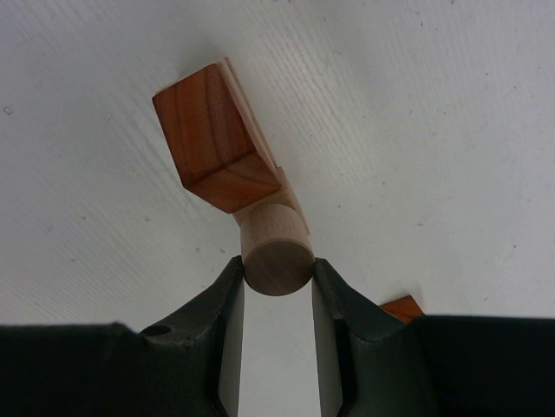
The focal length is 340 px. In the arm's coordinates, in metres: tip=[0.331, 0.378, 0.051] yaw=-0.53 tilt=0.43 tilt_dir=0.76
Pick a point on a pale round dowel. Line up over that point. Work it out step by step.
Pale round dowel: at (276, 251)
Spot straight below the gripper: (281, 255)
Offset right in the image ~ -0.003 m
Offset up in the image ~ 0.011 m
Image right, in the arm's axes = (cos(yaw), sin(yaw)) = (cos(-0.53), sin(-0.53)) = (0.863, -0.506)
Image up, in the arm's axes = (-sin(yaw), cos(yaw)) = (0.506, 0.863)
Move = offset right * image right + offset up * image up = -0.003 * (0.863, -0.506) + 0.011 * (0.506, 0.863) = (0.003, 0.011) m
Goal = tip + move = (0.331, 0.378) + (0.003, 0.011) = (0.334, 0.389) m
Length of the move = sqrt(0.003**2 + 0.011**2) = 0.011 m
Lined up before the move (within 0.02 m)? 0.011 < 0.02, so yes
